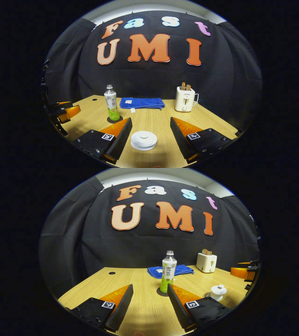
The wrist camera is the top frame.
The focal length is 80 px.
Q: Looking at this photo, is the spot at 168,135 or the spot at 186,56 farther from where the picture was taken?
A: The spot at 186,56.
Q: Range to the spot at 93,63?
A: 0.667 m.
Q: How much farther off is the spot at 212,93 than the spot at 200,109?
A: 0.138 m.
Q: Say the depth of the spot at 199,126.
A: 0.281 m.
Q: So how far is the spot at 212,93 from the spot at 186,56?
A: 0.563 m.
